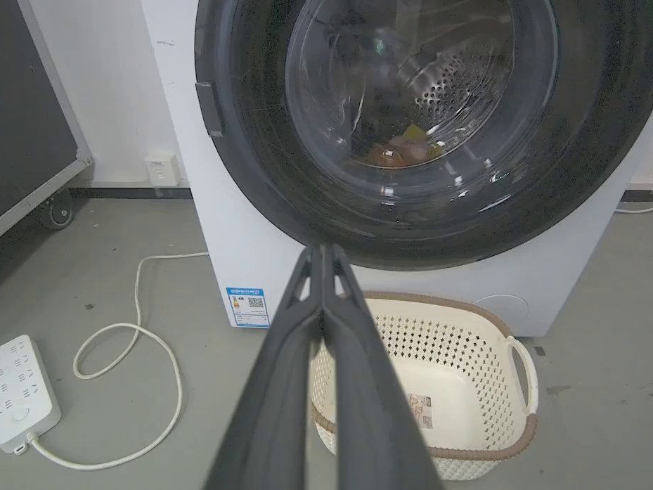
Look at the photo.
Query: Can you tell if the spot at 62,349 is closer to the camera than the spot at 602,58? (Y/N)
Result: N
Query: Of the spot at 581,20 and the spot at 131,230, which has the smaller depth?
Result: The spot at 581,20
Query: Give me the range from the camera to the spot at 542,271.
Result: 54.2 centimeters
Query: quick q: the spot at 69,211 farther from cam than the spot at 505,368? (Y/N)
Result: Y
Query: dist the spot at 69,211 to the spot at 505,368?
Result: 126.8 centimeters
